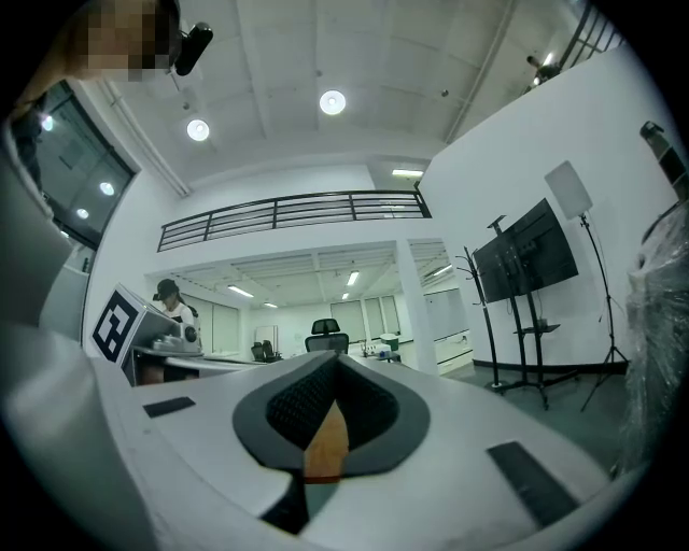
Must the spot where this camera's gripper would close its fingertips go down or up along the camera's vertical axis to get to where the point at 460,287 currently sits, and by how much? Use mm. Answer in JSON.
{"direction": "down", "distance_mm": 174}

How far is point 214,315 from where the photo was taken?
467.6 cm

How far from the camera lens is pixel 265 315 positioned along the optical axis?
236.42 inches

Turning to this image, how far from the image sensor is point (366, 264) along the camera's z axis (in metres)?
4.032

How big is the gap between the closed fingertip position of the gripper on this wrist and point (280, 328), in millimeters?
6612

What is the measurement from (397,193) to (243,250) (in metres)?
3.217

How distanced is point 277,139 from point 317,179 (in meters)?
1.795

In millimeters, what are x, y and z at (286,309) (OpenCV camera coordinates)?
(-2134, 1381, 6147)

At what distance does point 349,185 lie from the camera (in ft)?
10.774

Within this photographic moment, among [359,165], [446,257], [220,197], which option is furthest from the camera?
[446,257]

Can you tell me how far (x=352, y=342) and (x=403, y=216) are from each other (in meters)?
4.921

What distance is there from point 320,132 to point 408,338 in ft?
25.176

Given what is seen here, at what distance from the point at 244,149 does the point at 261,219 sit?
2427mm

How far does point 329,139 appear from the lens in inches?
135.18

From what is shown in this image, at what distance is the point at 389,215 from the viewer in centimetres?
308.9

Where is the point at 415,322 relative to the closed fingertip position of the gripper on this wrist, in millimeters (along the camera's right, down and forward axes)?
(1136, 681, 2198)

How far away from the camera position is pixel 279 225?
2.785m

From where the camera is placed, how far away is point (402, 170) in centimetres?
468.5

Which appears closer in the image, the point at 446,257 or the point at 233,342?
the point at 446,257

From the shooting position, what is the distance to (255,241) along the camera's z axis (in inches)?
96.71

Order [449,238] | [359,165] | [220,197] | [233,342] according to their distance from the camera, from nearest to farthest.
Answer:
[449,238], [220,197], [359,165], [233,342]

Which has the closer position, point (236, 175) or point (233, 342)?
point (236, 175)

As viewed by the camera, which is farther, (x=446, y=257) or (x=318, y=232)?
(x=446, y=257)

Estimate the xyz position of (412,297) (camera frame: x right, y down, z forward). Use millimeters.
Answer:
(1099, 356, 2356)

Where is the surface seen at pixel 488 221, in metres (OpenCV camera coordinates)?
(1.967, -0.713, 1.676)

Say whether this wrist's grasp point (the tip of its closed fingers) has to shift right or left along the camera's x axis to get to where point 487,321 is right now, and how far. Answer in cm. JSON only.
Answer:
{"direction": "right", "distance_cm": 166.6}

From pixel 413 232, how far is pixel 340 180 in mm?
1983
